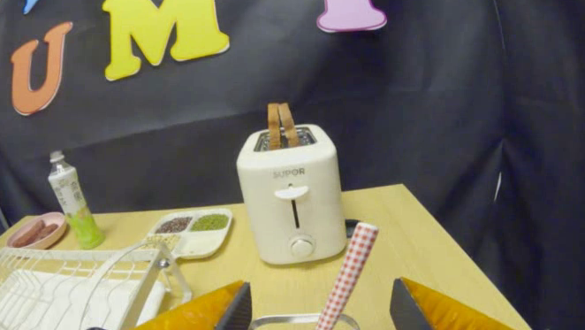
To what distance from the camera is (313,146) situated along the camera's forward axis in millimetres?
337

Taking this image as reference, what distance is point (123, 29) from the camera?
0.564 metres

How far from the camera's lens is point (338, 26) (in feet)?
1.855

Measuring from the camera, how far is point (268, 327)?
251 millimetres

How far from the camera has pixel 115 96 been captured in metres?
0.618

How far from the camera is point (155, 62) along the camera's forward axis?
0.599 meters

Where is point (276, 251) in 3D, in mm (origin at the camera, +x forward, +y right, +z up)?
(348, -23, -126)

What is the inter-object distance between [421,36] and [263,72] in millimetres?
385

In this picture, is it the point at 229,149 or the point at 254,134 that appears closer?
the point at 254,134

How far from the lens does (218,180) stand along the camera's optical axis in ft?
2.205

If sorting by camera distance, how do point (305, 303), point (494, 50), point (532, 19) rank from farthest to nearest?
point (494, 50), point (532, 19), point (305, 303)

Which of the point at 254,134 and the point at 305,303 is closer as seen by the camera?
the point at 305,303

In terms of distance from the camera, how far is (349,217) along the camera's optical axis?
0.479 m

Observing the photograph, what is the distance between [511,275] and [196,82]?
3.271ft

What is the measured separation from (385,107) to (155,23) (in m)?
0.624

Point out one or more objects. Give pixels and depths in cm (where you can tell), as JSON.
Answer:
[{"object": "pale wooden table", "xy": [424, 249], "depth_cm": 34.3}, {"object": "white wire dish rack", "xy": [52, 288]}, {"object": "divided tray", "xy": [195, 232], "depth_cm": 46.3}, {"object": "white toaster", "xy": [292, 205], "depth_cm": 32.2}, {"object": "pink dish", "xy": [36, 232]}, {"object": "small bottle", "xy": [72, 211]}]

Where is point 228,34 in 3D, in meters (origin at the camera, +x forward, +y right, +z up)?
(0.583, -0.156, 0.343)

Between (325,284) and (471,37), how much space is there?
2.344 feet
